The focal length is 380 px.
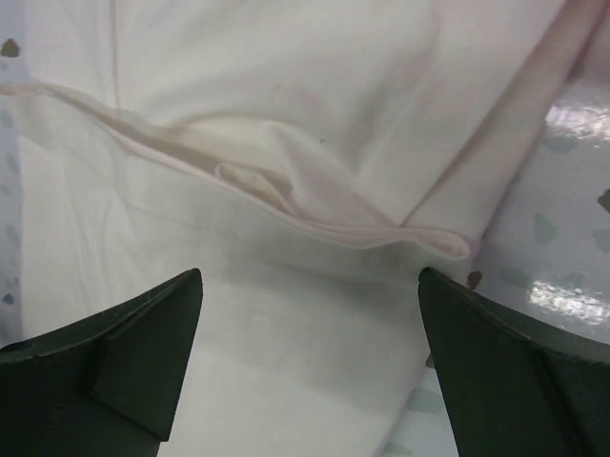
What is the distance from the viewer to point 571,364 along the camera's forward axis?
0.202ft

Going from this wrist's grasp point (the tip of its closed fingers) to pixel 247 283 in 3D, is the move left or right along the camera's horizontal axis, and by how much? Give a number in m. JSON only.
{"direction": "left", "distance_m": 0.033}

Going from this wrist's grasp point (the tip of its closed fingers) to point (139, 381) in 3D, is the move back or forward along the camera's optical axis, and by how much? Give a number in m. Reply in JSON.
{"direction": "back", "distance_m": 0.053}

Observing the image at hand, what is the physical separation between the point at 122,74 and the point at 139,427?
0.183m

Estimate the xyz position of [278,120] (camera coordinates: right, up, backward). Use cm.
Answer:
(-1.5, 5.2, -17.1)

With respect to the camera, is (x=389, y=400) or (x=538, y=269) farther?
(x=389, y=400)

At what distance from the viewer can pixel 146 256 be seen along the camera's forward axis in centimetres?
22.1

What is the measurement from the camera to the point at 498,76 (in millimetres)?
134

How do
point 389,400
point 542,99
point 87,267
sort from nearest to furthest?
point 542,99
point 389,400
point 87,267

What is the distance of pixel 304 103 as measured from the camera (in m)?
0.165

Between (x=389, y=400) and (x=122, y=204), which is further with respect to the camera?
(x=122, y=204)

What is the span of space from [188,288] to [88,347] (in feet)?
0.188

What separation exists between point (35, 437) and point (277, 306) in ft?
0.444

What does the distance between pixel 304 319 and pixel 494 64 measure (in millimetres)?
139

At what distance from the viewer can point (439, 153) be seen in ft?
0.485

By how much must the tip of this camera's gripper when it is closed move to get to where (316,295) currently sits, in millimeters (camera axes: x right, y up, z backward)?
(3, -12, -34)

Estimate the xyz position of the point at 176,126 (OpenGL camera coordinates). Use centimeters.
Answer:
(-7.1, 5.6, -19.5)

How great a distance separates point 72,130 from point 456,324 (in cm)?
23.5

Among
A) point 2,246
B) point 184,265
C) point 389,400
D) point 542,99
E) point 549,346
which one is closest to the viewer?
point 549,346

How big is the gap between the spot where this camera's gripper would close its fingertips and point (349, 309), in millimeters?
39

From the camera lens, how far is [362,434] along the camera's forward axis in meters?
0.197

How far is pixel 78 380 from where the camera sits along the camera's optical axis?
0.071 m

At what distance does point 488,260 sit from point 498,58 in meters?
0.076

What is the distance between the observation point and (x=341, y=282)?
17.2cm

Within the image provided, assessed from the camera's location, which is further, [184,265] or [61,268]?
[61,268]

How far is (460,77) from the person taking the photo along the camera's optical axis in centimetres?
13.8

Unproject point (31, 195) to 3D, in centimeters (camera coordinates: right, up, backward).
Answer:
(-19.5, 2.7, -25.7)
